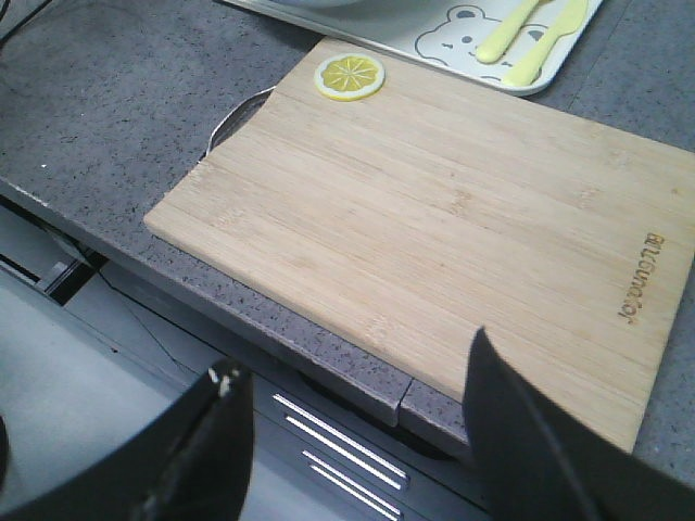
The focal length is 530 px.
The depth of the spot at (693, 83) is 17 inches.
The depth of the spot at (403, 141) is 16 inches.
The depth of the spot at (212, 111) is 18 inches.
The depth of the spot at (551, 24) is 19 inches.
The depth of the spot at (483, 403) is 4 inches.
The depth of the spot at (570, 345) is 12 inches.
